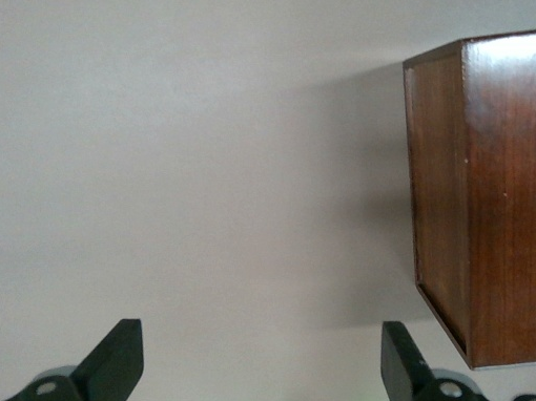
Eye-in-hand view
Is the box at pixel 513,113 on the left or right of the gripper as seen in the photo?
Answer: right
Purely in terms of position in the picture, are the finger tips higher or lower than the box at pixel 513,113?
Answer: lower
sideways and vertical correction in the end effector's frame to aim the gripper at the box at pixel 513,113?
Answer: right 0.224 m, then up 0.114 m
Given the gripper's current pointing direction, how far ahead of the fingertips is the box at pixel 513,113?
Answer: approx. 0.229 m
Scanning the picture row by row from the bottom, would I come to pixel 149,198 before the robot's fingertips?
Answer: no
